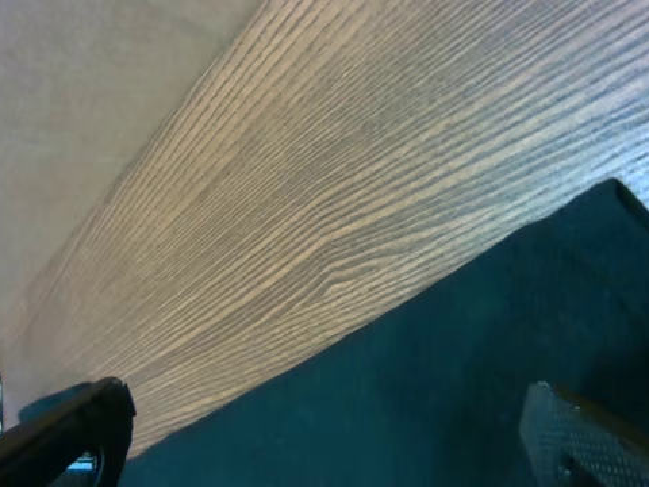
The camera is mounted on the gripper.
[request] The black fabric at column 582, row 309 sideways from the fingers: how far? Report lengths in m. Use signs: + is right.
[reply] 0.078
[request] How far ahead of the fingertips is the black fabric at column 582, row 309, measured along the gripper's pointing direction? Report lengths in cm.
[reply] 4.3
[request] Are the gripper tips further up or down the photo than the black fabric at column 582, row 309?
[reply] down
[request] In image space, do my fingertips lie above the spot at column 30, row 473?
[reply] yes
